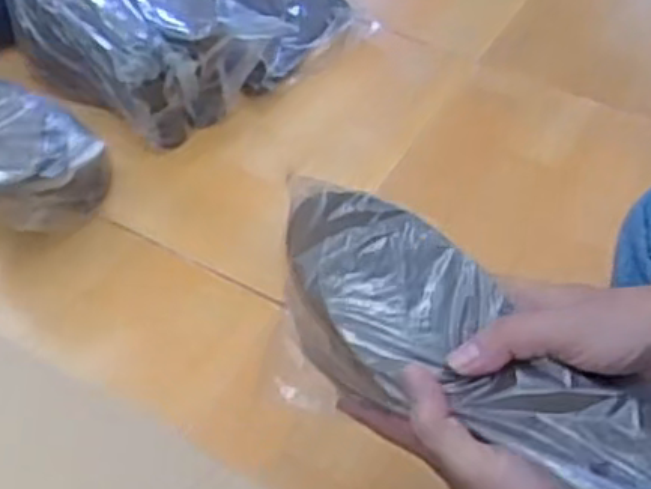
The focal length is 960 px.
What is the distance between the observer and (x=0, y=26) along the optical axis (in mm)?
1143

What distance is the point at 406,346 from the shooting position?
48.9cm

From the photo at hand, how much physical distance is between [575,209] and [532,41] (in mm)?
262

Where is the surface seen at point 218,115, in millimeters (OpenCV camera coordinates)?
(-114, -138, 1025)

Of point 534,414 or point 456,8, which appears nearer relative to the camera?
point 534,414

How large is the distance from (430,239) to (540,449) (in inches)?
4.62

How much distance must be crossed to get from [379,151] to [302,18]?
179 mm

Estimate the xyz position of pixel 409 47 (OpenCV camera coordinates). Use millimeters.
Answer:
(98, -230, 1118)

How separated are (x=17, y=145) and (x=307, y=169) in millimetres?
313

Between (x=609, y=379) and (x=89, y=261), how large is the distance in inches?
21.90

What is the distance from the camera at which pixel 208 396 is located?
0.784 m

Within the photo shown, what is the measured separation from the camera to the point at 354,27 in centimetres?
110.6

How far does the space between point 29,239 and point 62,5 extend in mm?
242

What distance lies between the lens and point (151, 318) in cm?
85.2

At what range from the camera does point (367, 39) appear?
43.51 inches

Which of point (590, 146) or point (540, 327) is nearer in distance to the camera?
point (540, 327)

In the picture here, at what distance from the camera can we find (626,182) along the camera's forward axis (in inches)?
37.85

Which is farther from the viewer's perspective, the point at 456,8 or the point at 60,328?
the point at 456,8

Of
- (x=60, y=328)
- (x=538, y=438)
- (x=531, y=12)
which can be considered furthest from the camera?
(x=531, y=12)

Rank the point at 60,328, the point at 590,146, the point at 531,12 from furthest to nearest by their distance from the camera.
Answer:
the point at 531,12
the point at 590,146
the point at 60,328

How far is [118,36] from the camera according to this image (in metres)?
0.925

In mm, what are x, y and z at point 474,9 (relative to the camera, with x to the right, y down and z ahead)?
(186, -293, 1194)

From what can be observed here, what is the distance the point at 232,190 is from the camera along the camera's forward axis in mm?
982
